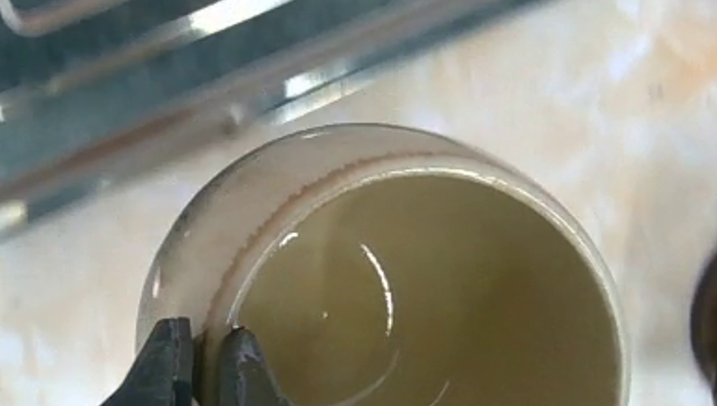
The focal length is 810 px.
Q1. The point at (401, 75) is how far from the point at (339, 373)? (Unit: inches)
A1. My estimate is 5.9 inches.

Q2. As seen in the photo, which lies farther from the camera: the point at (574, 282) or the point at (295, 317)?
A2. The point at (295, 317) is further.

Q3. Straight-line distance, the point at (23, 129) to the point at (295, 317)? (Unit: inches)
A3. Somewhere around 5.4 inches.

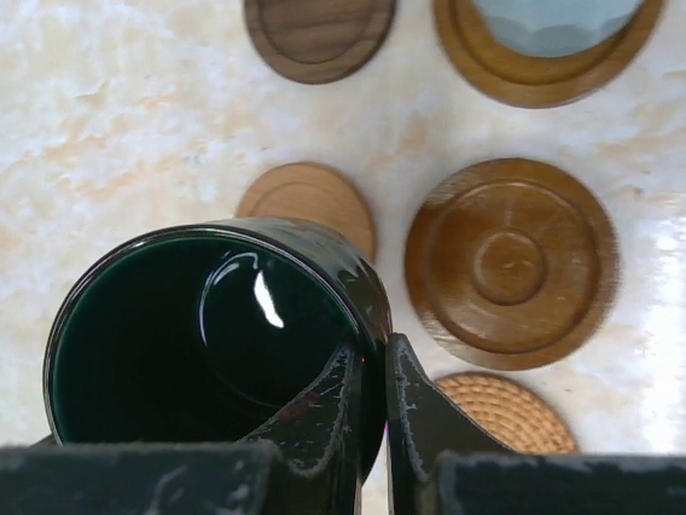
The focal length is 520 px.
Q4. The point at (161, 487) is how far from the point at (153, 64)? (Unit: inches)
A4. My estimate is 13.7 inches.

Q5. As seen in the photo, which lies farther from the camera: the point at (569, 401) or the point at (91, 325)?
A5. The point at (569, 401) is further.

Q6. Straight-line distance, the point at (133, 22) to the point at (406, 9)? (Unit: inches)
A6. Somewhere around 6.9 inches.

